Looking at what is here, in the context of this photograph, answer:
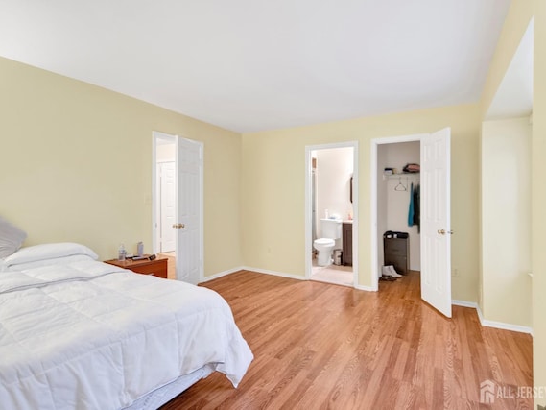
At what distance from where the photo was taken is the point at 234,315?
130 inches

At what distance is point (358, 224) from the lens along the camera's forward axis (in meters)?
4.27

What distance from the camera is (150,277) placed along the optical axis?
224cm

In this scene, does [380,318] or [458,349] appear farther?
[380,318]

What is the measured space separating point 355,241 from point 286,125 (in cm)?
222

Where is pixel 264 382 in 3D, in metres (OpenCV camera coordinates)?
(-0.06, 1.31, 2.07)

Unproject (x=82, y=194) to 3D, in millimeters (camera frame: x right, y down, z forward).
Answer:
(-2095, -116, 3099)

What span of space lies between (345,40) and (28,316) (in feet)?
8.97

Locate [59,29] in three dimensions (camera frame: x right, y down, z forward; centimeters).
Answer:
(-163, -133, 215)

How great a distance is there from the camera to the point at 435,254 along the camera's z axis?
3466mm

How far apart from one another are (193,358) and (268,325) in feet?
4.93

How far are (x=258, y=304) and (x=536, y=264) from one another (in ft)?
9.58

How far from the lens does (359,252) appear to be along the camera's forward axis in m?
4.26

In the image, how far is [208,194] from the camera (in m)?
4.71

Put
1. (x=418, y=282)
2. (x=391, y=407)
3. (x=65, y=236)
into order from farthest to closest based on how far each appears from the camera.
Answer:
(x=418, y=282) > (x=65, y=236) > (x=391, y=407)

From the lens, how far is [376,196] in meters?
4.17

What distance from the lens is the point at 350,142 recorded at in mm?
4334

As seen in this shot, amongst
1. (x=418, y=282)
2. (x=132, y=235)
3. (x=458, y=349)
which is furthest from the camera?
(x=418, y=282)

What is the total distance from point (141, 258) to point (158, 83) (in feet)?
6.54

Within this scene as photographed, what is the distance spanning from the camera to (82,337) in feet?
4.13

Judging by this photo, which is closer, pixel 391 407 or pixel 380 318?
pixel 391 407

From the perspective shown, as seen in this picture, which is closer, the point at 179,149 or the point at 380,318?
the point at 380,318

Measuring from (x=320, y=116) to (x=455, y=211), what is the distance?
2.25m
